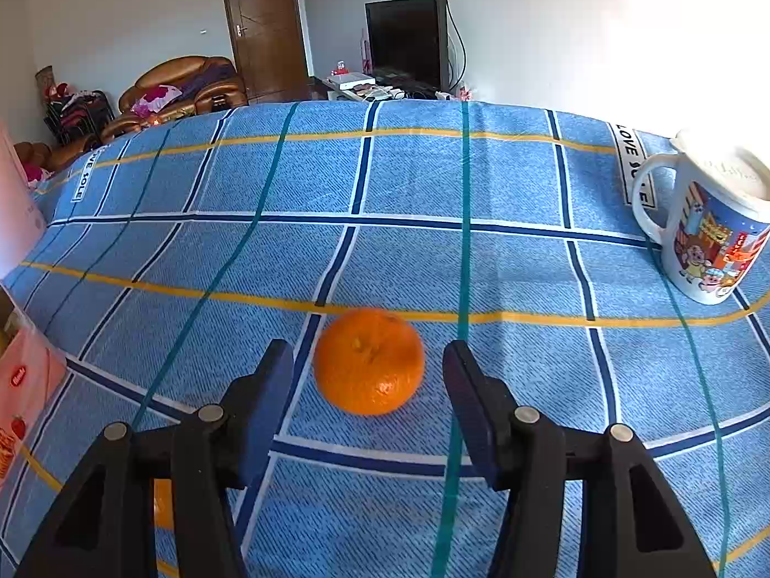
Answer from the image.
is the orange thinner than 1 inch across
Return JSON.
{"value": false}
